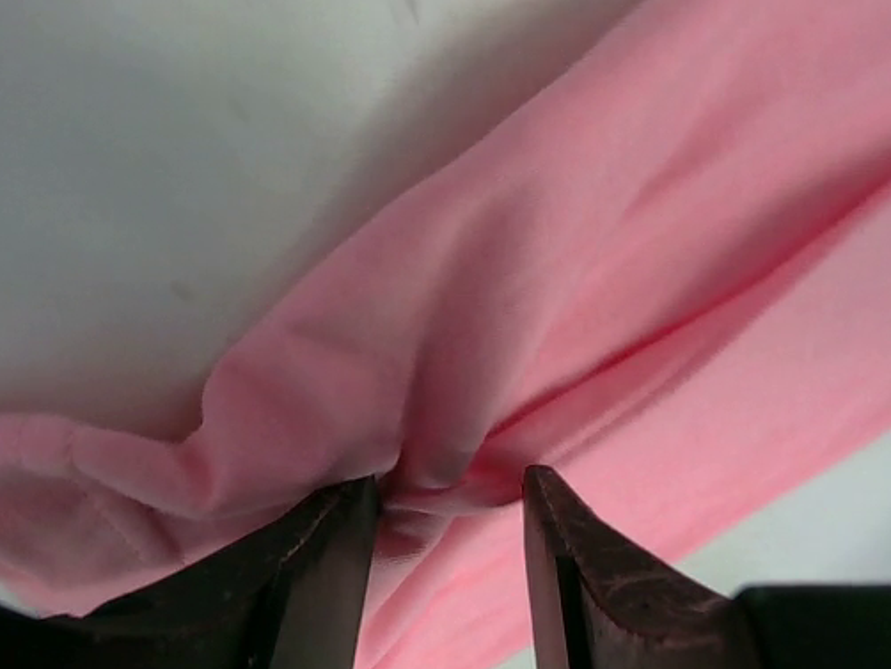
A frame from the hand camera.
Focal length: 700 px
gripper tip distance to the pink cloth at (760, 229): 89 millimetres
